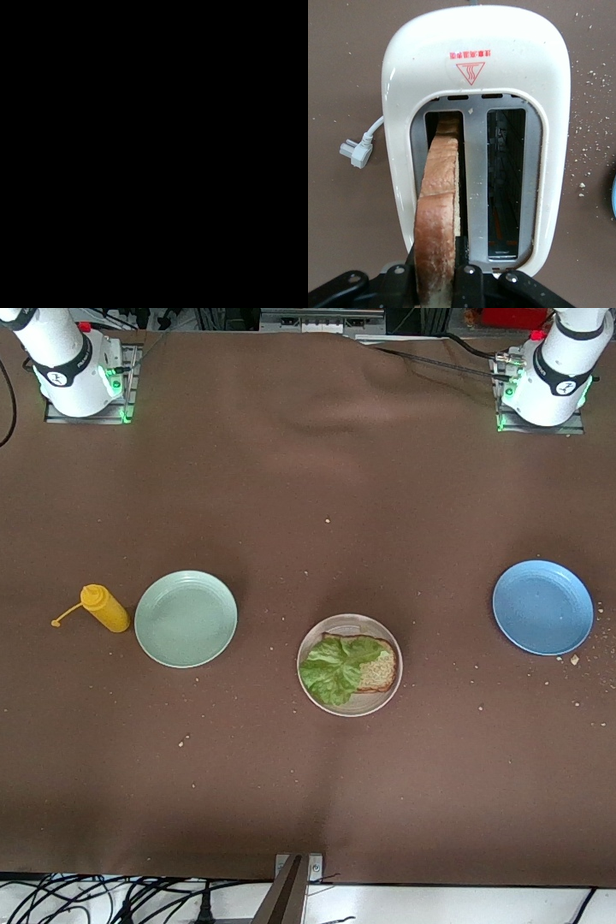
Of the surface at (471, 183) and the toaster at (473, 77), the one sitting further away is the surface at (471, 183).
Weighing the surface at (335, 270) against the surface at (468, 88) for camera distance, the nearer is the surface at (468, 88).
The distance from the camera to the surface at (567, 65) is 6 in.
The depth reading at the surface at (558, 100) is 6 in.
